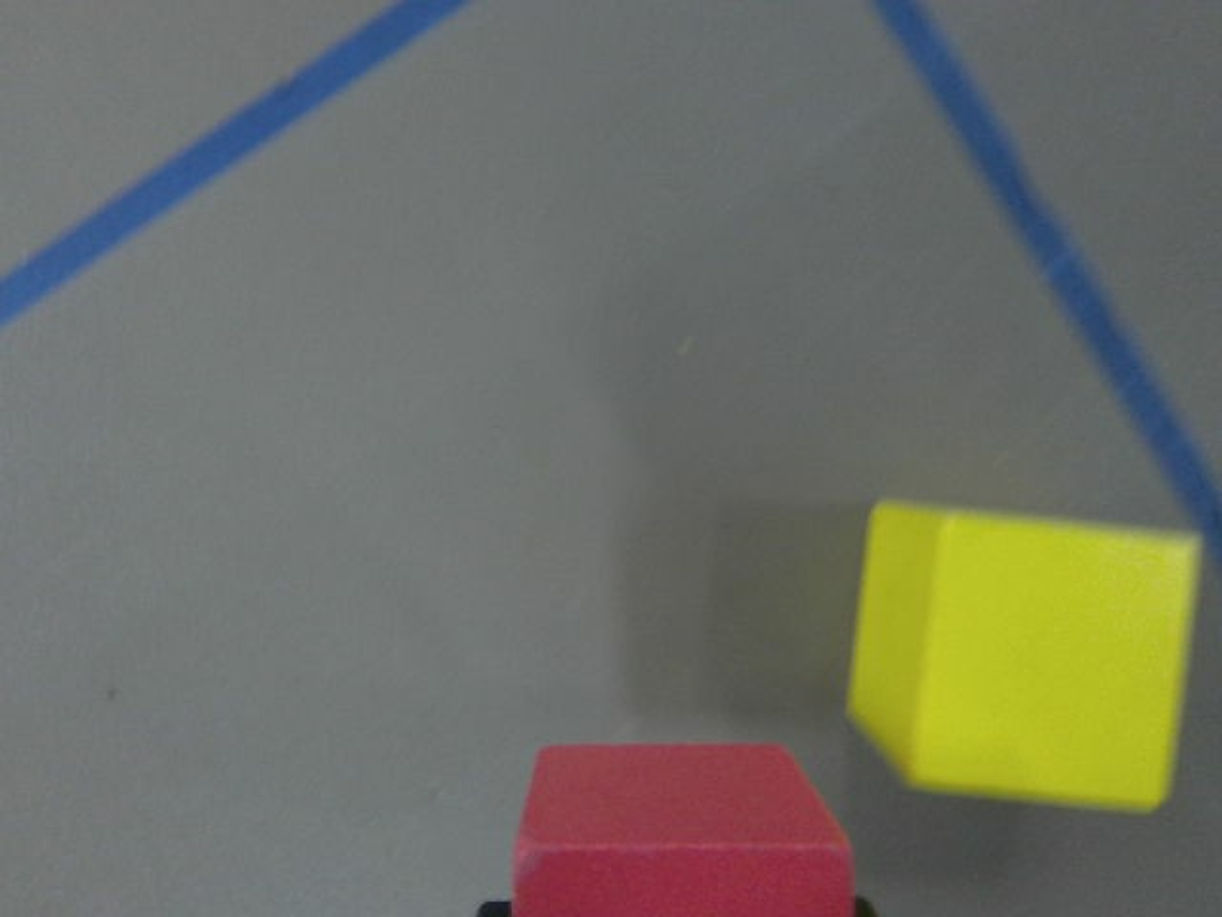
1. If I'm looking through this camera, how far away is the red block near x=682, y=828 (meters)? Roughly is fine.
0.14 m.
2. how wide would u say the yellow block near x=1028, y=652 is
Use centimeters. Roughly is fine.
7 cm.
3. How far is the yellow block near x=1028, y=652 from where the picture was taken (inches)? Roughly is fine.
7 in.
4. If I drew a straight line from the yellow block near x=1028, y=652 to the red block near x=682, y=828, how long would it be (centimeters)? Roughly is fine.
8 cm.
